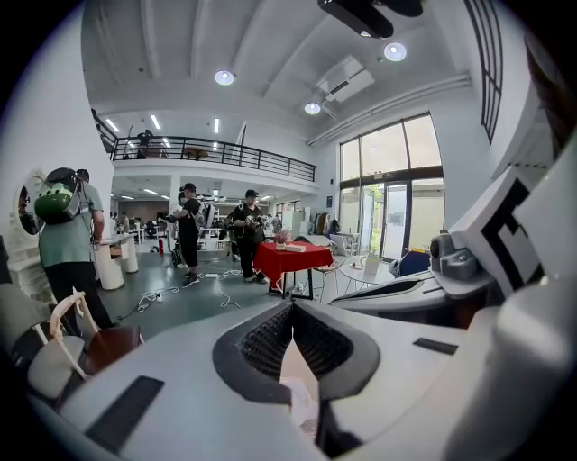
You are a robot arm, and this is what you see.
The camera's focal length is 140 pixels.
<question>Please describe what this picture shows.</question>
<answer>The picture shows a wide-angle view of a bright, high-ceilinged workspace with an upper railed level, where several people are standing near tables and chairs, with parts of robotic equipment in the foreground.</answer>
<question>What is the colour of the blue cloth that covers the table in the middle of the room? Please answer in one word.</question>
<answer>Red</answer>
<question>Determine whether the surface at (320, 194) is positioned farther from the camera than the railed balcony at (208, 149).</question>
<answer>Yes.</answer>
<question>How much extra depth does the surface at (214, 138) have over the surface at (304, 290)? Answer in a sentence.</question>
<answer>Behind the surface at (304, 290), at a greater camera distance, sits the surface at (214, 138), by 3.72 m.</answer>
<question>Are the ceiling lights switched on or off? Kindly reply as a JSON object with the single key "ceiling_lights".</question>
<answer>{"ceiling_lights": "on"}</answer>
